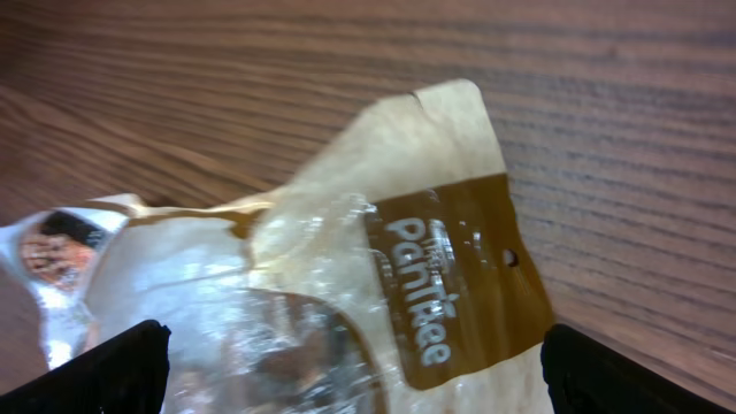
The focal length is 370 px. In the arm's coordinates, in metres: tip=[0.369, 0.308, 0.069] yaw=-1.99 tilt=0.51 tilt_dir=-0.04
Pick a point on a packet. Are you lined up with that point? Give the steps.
Packet: pixel (343, 291)
Spot straight below the gripper: (393, 297)
Error right in the picture ~ -0.021 m
Error up in the picture ~ 0.002 m
Picture right, in the arm's axes = (cos(yaw), sin(yaw)) = (cos(-1.99), sin(-1.99)) = (-0.407, -0.913)
Picture up, in the arm's axes = (-sin(yaw), cos(yaw)) = (0.913, -0.407)
Move = error right * picture right + error up * picture up = -0.021 * (-0.407, -0.913) + 0.002 * (0.913, -0.407) = (0.010, 0.018) m
New position = tip + move = (0.369, 0.308) + (0.010, 0.018) = (0.379, 0.326) m
Length of the move = sqrt(0.010**2 + 0.018**2) = 0.021 m
Lined up (within 0.02 m)? 0.021 >= 0.02, so no
